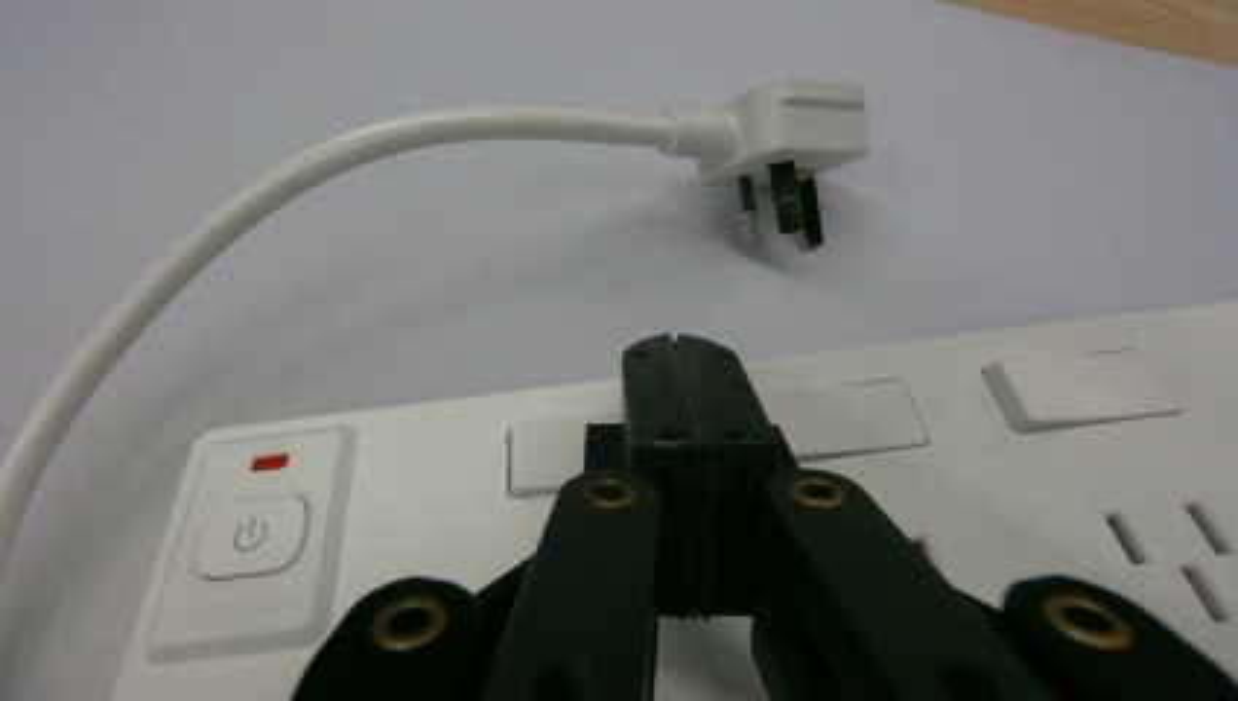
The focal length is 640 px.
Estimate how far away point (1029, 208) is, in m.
0.173
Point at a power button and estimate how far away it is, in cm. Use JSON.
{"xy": [252, 544], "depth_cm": 10.5}
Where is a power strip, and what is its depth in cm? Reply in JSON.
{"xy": [1037, 442], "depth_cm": 10.7}
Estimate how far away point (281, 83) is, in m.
0.240
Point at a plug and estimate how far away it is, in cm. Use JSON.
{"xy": [798, 124], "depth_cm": 14.6}
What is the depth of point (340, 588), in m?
0.101
